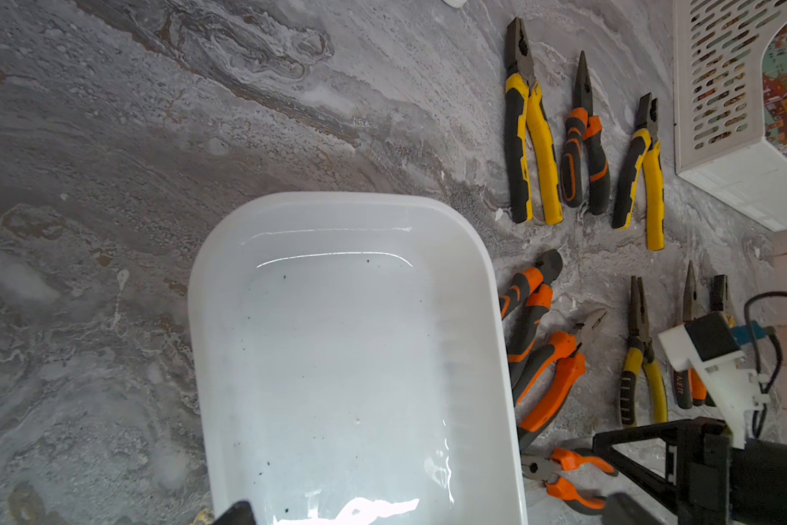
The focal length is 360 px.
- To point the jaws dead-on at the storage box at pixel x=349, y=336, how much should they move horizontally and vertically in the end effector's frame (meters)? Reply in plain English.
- The sideways and vertical offset from the gripper's axis to the storage box at pixel x=349, y=336 is 0.05 meters to the left and 0.03 meters down.
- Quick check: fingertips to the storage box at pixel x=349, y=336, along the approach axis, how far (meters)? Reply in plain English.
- The forward offset of the storage box at pixel x=349, y=336 from the gripper's fingertips along the gripper's axis is 0.14 meters.
